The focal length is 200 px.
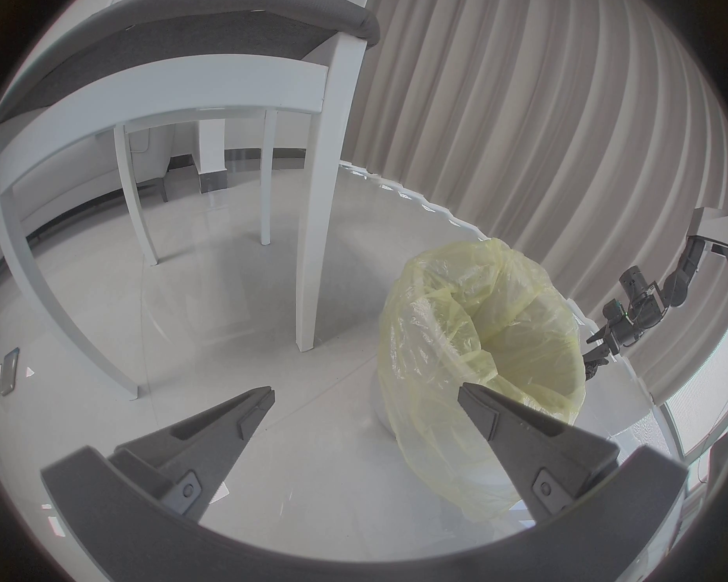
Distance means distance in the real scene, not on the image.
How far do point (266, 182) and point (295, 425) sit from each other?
0.531 m

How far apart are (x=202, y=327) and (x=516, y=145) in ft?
5.182

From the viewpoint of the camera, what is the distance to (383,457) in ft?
0.840

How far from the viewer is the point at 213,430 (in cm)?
4.9

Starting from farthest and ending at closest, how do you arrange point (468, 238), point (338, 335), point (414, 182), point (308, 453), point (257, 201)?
point (414, 182)
point (468, 238)
point (257, 201)
point (338, 335)
point (308, 453)

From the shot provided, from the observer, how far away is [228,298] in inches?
15.52

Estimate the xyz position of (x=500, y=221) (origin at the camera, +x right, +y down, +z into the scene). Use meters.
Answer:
(0.813, -0.411, 1.033)

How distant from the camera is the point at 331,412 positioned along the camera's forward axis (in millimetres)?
293

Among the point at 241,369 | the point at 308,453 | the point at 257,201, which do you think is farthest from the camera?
the point at 257,201

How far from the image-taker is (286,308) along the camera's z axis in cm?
41.9

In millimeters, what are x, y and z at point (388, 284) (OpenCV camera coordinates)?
(68, -17, 565)

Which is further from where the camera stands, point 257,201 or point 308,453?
point 257,201

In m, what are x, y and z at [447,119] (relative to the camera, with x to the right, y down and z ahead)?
(0.561, -1.144, 1.030)

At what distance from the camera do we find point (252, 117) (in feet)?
3.744

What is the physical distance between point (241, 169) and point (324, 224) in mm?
1440

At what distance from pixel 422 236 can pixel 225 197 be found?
92.7 cm

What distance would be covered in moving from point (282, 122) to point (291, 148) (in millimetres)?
249

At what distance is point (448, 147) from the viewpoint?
3.513 feet

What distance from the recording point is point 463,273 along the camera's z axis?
21.3 centimetres

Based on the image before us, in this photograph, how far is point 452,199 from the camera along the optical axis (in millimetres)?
1230

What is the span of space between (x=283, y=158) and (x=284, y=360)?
6.157 feet

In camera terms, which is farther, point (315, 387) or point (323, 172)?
point (315, 387)

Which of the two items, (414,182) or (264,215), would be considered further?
(414,182)
